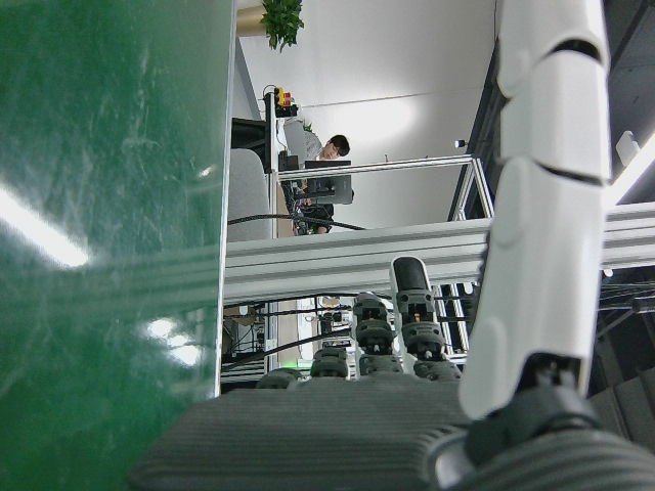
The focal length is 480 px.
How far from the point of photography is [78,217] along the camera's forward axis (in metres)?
0.16

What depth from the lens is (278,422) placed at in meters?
0.09

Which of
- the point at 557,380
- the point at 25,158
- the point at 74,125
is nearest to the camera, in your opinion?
the point at 557,380

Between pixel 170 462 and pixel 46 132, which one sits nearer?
pixel 170 462

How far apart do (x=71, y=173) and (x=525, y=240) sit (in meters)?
0.14

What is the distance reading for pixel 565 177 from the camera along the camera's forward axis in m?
0.07

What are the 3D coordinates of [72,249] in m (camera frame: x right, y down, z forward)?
(-0.083, 0.000, 0.152)

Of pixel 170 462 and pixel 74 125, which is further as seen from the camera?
pixel 74 125

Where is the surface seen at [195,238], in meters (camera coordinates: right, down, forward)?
(-0.083, -0.006, 0.297)

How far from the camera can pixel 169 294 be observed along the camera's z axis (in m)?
0.24

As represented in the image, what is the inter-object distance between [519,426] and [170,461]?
58 mm

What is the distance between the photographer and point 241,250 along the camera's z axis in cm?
52.0

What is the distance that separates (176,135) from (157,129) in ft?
0.10

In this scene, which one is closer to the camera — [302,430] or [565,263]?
[565,263]

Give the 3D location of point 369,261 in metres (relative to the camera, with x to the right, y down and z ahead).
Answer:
(0.043, 0.013, 0.503)

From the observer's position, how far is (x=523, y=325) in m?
0.06

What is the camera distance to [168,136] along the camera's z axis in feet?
0.85

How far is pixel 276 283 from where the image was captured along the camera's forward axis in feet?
1.65

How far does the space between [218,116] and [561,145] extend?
0.36 m

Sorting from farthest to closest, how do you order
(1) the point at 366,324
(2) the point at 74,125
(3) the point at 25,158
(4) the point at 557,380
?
1. (1) the point at 366,324
2. (2) the point at 74,125
3. (3) the point at 25,158
4. (4) the point at 557,380

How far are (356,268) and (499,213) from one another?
434 mm

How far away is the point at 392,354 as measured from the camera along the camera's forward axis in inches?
8.09

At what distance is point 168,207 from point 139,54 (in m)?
0.08
